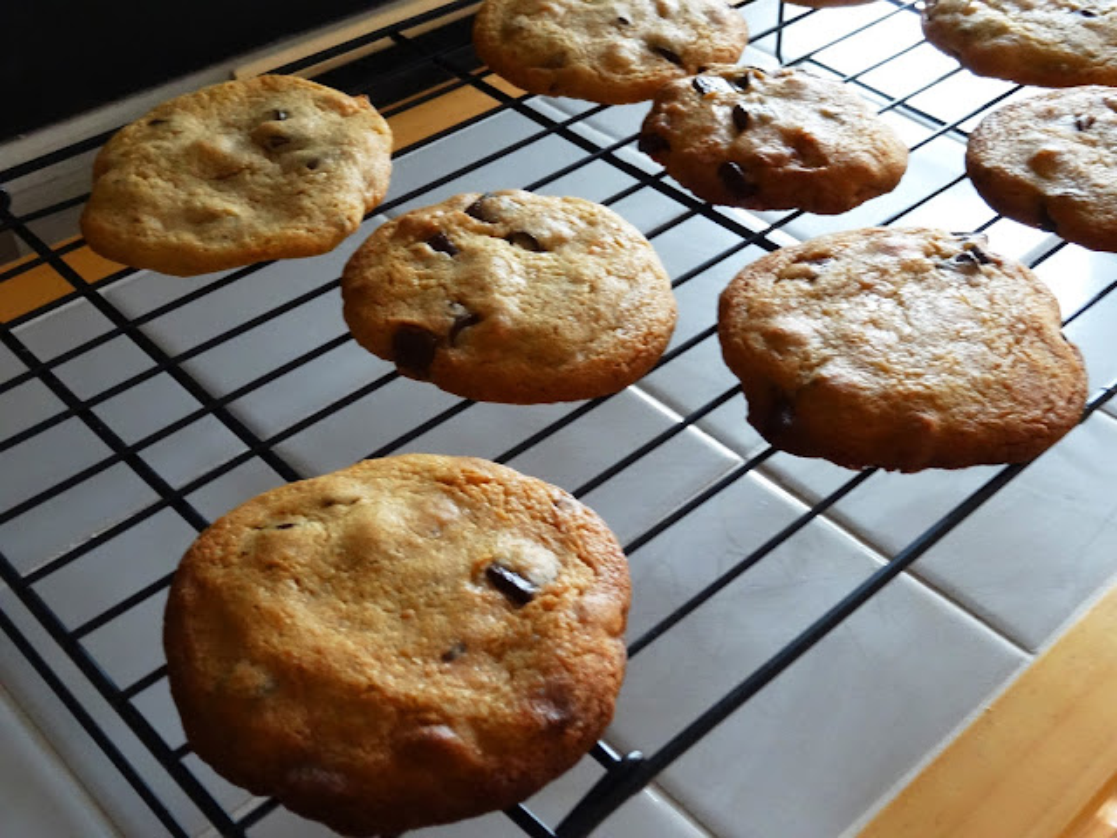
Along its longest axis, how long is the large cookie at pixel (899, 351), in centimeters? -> 8.3
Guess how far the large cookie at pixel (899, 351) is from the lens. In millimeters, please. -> 432
